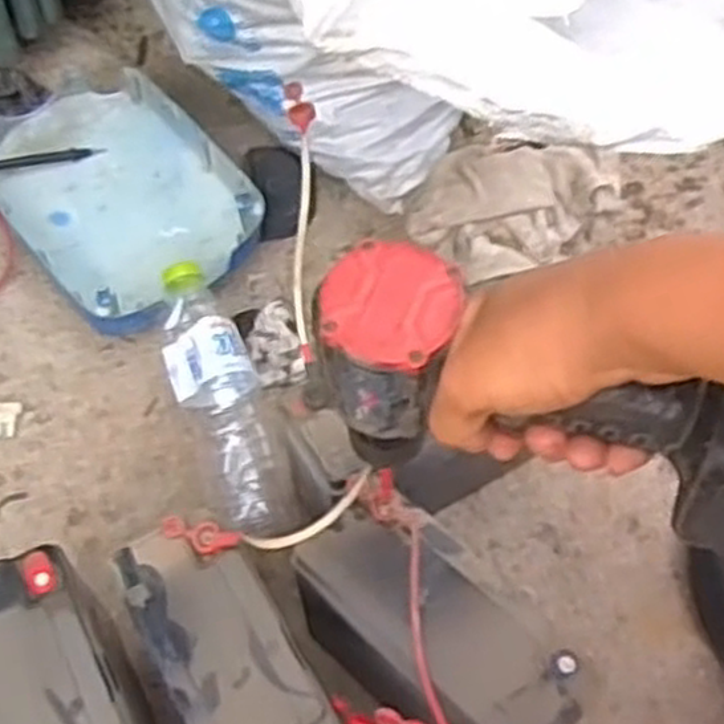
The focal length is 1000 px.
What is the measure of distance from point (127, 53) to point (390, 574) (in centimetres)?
66.2

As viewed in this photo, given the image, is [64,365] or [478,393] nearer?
[478,393]

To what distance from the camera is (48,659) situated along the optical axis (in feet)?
1.790

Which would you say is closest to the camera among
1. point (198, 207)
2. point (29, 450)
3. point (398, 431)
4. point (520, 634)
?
point (398, 431)

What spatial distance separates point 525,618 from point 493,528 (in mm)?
204

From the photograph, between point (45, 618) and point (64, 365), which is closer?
point (45, 618)

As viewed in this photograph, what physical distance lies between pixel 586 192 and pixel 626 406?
536 mm

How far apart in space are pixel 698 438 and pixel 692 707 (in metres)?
0.402

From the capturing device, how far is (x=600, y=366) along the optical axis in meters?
0.351

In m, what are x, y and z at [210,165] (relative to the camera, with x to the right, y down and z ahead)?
(-0.134, -0.173, 0.871)

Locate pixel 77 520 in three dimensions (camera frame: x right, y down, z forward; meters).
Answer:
(-0.221, 0.123, 0.764)

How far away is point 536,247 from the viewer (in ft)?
2.838

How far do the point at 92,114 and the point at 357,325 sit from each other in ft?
1.994

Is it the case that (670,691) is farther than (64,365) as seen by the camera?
No

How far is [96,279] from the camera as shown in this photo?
848mm

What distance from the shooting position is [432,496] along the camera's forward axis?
76.6 centimetres

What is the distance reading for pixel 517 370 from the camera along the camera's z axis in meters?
0.363

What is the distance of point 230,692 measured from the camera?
538 millimetres

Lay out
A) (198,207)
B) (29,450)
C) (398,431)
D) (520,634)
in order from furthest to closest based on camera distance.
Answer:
(198,207) → (29,450) → (520,634) → (398,431)

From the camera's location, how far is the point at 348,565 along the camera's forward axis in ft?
1.886

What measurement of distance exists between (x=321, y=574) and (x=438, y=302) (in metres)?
0.235

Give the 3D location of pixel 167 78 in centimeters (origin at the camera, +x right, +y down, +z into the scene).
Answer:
(-19.6, -28.6, 99.6)

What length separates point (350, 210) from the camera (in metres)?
0.902
